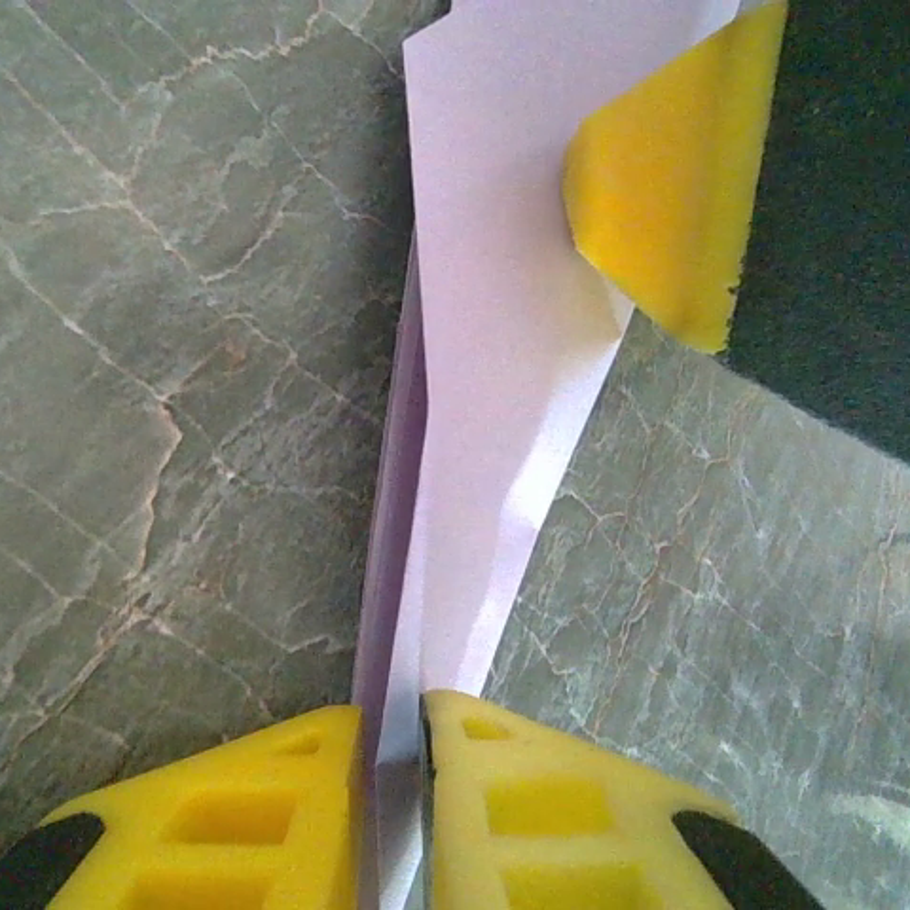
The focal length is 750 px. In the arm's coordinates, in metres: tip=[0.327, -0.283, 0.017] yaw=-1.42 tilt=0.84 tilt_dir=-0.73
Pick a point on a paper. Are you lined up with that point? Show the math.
Paper: at (522, 332)
Where the gripper would land, going straight down: (388, 732)
Error right in the picture ≈ 0.030 m
Error up in the picture ≈ 0.055 m
Picture right, in the arm's axes = (cos(yaw), sin(yaw)) = (cos(-1.42), sin(-1.42)) = (0.150, -0.989)
Picture up, in the arm's axes = (-sin(yaw), cos(yaw)) = (0.989, 0.150)
Move = error right × picture right + error up × picture up = 0.030 × (0.150, -0.989) + 0.055 × (0.989, 0.150) = (0.059, -0.021) m
New position = tip + move = (0.327, -0.283) + (0.059, -0.021) = (0.386, -0.304) m
Distance to move = √(0.059² + (-0.021)²) = 0.063 m
Lined up (within 0.02 m)? 0.063 ≥ 0.02, so no
